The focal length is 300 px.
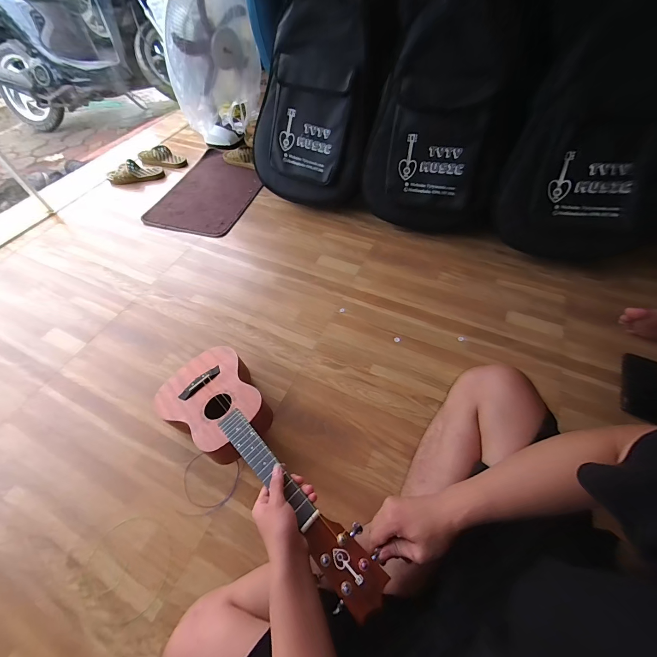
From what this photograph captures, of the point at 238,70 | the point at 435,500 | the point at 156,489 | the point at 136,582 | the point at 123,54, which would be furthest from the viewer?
the point at 123,54

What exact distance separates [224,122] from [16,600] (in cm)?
171.7

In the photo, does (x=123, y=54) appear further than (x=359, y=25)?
Yes

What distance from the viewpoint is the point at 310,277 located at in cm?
96.0

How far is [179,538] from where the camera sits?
0.589m

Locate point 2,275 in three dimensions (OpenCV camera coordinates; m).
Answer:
(-1.110, -0.180, 1.027)

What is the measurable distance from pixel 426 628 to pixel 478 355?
22.15 inches

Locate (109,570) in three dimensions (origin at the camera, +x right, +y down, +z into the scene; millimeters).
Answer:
(-410, 451, 564)

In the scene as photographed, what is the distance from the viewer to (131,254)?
3.482ft

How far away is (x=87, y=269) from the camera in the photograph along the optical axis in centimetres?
103.7

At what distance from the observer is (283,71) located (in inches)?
37.31

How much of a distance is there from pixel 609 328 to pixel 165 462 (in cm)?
113.6

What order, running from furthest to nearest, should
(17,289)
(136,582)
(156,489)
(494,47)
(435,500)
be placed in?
(17,289), (494,47), (156,489), (136,582), (435,500)

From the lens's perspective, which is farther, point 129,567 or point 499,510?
point 129,567

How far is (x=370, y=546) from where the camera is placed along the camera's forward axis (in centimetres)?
43.2

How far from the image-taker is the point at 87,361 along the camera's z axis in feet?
2.691

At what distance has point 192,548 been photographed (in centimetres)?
57.8

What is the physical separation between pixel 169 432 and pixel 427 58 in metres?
1.148

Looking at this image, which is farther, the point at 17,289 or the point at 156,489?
the point at 17,289

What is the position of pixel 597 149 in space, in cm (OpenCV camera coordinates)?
(65.8, -43.7, 73.8)

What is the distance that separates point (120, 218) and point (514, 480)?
1.455 meters

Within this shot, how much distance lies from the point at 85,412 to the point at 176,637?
550 mm

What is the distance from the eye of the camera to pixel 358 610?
0.376 m
